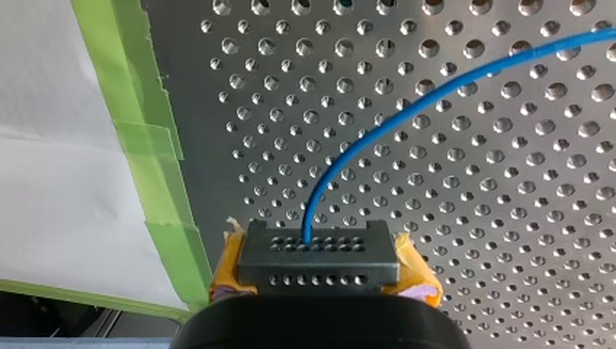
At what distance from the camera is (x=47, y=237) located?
0.399 metres

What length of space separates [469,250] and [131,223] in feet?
0.842

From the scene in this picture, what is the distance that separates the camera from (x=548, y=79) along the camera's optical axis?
8.09 inches

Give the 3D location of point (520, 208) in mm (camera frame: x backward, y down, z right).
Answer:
(-261, 13, 125)

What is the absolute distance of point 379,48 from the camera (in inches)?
8.45

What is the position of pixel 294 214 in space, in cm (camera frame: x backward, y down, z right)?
(-30.6, 1.9, -1.1)

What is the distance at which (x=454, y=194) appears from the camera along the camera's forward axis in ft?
0.858

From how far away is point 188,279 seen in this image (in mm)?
388

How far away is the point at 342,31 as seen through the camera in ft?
0.694

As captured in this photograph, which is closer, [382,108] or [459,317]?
[382,108]

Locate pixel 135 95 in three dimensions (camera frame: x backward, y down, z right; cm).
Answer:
(-26.5, -5.5, -10.5)

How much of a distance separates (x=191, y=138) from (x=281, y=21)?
3.99 inches

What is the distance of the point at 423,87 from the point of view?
22.3 cm

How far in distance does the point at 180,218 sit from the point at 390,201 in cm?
16.0

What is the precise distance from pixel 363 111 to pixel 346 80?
1.9 cm

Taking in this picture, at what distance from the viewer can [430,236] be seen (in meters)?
0.288

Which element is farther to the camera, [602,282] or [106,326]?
[106,326]

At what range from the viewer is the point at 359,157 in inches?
10.18

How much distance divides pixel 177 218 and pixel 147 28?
5.84 inches

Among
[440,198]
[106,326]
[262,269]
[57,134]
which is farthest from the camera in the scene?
[106,326]

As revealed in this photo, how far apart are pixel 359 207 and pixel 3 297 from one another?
0.801 m

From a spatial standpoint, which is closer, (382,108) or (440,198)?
(382,108)

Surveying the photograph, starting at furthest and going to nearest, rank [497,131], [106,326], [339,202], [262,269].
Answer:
[106,326] → [339,202] → [497,131] → [262,269]
